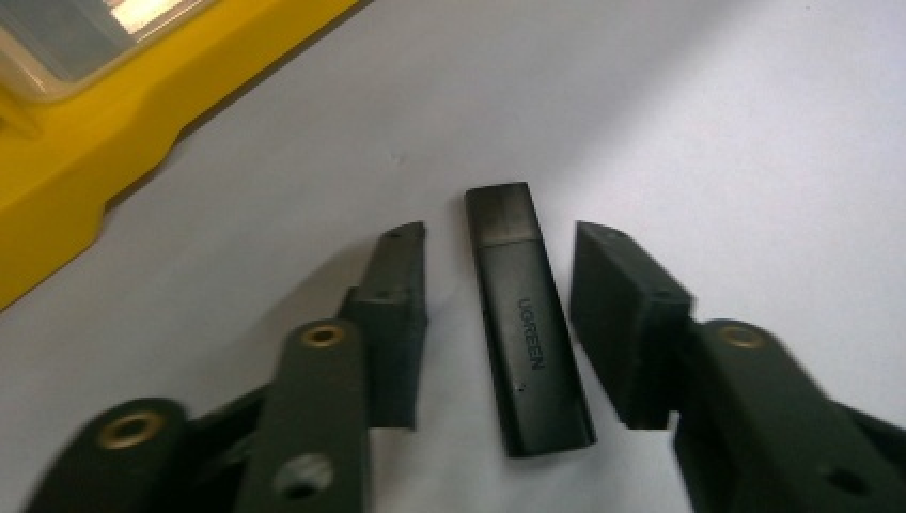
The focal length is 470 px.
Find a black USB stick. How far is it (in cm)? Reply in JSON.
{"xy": [545, 422], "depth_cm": 9.4}
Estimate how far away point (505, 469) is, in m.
0.098
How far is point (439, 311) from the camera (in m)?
0.110
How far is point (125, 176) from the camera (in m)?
0.106
